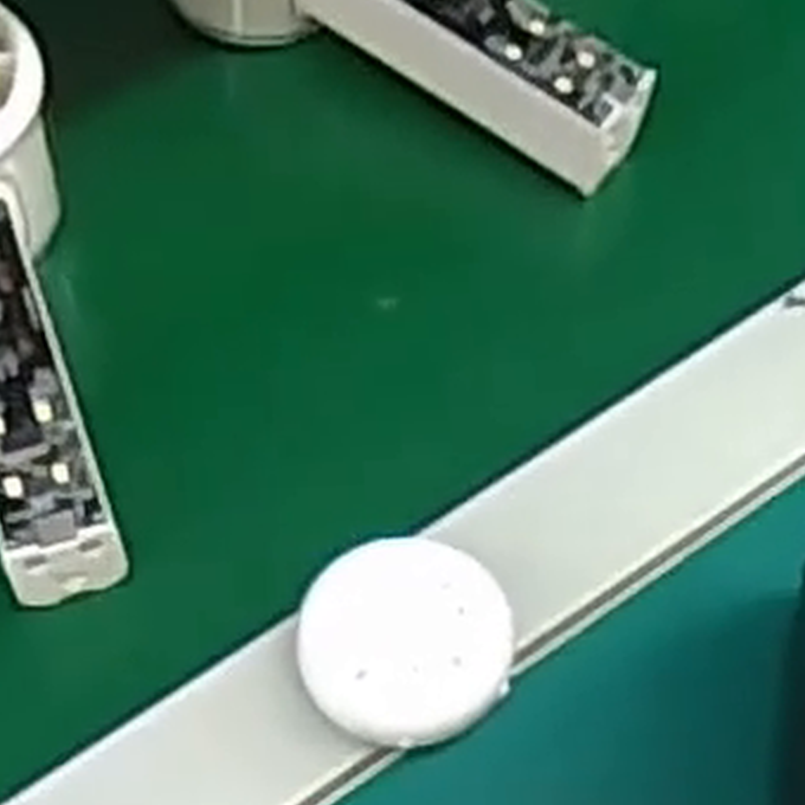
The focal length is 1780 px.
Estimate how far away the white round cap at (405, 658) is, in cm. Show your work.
Edges: (294, 644), (516, 644)
Real span ~ 5.1 cm
Span in the image = 516 - 294 = 222 px
Depth = focal length * real span / span in the image = 1780 * 5.1 / 222 = 40.9 cm
